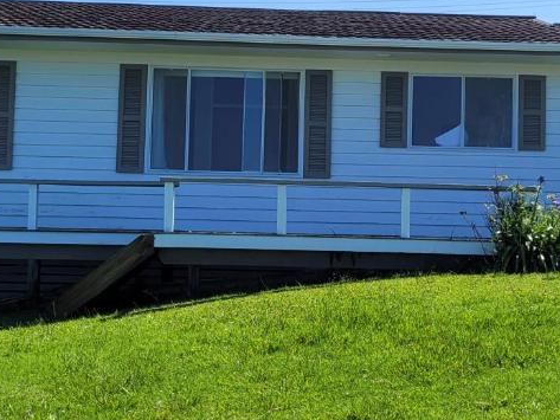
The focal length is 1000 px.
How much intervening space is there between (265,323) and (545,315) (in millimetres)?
2389

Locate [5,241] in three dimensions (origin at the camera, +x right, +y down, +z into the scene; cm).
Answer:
(-339, 39, 1266)

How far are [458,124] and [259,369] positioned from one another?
6.90 metres

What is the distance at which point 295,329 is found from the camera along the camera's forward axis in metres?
8.43

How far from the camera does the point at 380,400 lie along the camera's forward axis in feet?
22.3

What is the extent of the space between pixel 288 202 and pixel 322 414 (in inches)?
275

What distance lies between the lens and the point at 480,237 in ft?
41.2

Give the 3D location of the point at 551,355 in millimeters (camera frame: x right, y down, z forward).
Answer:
(2014, 1082, 7368)

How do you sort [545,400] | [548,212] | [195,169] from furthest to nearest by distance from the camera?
[195,169] > [548,212] > [545,400]

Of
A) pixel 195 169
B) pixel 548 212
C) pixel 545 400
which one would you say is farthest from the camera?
pixel 195 169

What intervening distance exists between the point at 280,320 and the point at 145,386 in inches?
66.7

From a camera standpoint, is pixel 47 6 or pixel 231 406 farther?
pixel 47 6

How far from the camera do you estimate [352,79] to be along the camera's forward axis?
13.5m

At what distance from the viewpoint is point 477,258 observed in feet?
39.8

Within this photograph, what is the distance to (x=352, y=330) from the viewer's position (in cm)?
829

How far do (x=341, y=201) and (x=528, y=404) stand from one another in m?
7.09

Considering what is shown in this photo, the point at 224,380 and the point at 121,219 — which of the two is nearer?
the point at 224,380

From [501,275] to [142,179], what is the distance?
5.12 metres

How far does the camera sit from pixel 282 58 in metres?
13.5

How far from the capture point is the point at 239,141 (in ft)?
45.0

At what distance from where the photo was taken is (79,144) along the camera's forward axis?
1363cm

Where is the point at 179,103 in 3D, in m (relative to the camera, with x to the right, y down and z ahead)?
(-1.37, -1.46, 13.76)

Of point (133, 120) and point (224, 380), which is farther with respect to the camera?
point (133, 120)
